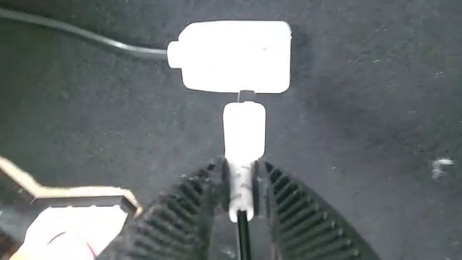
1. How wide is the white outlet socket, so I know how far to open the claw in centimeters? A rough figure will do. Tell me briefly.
Somewhere near 3 centimetres.
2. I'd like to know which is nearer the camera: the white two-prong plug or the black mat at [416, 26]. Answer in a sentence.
It's the white two-prong plug.
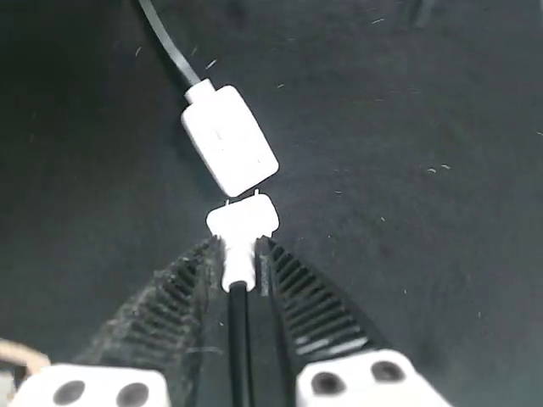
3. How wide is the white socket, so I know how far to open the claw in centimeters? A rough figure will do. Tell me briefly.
Somewhere near 3 centimetres.
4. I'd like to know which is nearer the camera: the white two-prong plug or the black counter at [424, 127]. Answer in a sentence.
It's the white two-prong plug.
